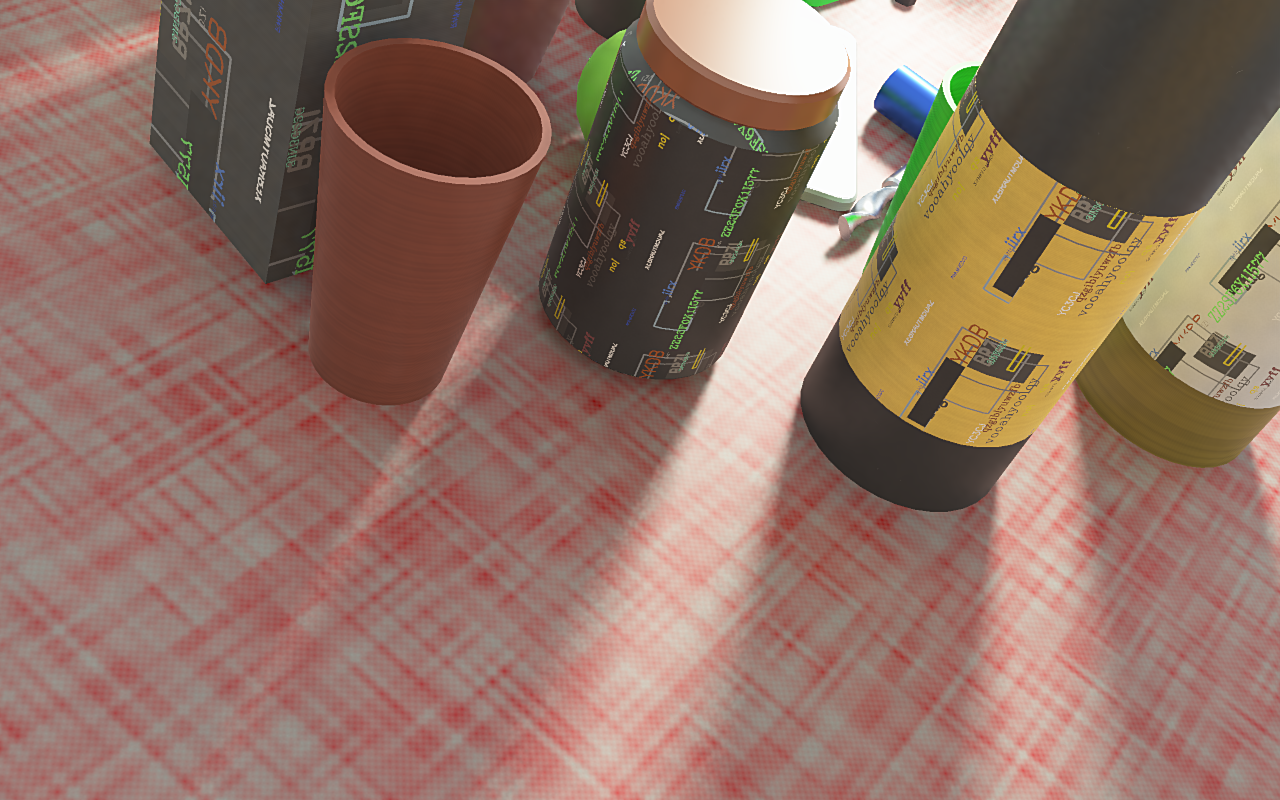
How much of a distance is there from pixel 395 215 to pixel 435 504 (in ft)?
0.35

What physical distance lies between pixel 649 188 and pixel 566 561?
0.430 ft

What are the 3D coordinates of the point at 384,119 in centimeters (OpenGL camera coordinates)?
(-8.6, 9.4, -48.8)

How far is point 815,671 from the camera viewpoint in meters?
0.50

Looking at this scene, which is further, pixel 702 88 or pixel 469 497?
pixel 469 497

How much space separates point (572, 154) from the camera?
650mm

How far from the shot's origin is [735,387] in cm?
57.9

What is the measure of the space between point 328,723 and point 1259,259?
1.273ft

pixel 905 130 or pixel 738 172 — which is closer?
pixel 738 172

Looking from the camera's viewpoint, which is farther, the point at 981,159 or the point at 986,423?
the point at 986,423

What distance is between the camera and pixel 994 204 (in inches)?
18.63

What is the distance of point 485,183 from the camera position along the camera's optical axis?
436 mm

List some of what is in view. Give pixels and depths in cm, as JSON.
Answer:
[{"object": "cup", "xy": [407, 221], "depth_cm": 44.4}]

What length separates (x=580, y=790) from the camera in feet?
1.44

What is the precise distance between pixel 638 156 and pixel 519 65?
7.27 inches

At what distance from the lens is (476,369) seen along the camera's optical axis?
0.54 m

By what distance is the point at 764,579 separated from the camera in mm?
517

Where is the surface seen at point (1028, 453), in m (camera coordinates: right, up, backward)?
(0.162, -0.022, -0.607)
